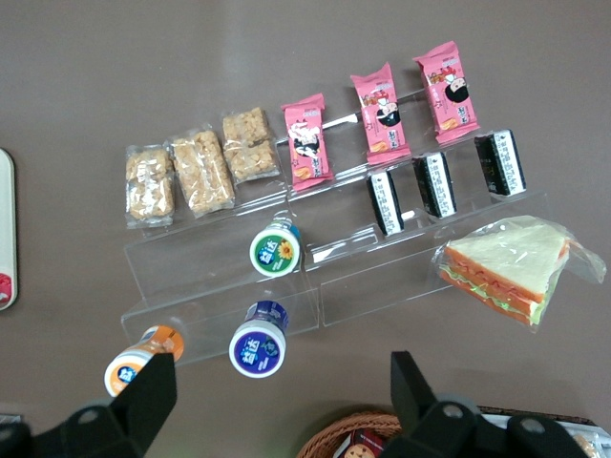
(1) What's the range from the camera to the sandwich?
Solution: Approximately 34.6cm.
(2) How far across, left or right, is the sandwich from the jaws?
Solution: Right by 19.9cm.
